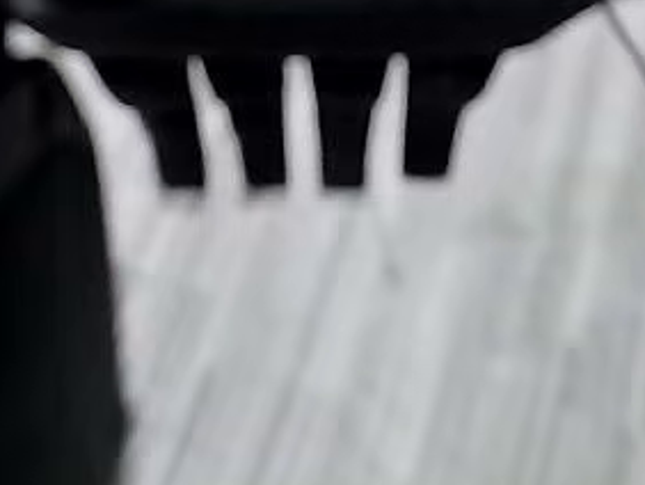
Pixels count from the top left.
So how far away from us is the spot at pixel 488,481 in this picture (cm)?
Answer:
58.8 centimetres
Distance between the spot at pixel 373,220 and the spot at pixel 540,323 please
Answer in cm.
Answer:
18.1 centimetres
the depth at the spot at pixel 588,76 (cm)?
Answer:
67.1 centimetres
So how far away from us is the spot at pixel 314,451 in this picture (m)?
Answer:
0.626 metres
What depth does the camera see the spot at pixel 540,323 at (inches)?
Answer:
24.1 inches
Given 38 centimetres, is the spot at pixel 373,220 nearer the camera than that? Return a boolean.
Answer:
false
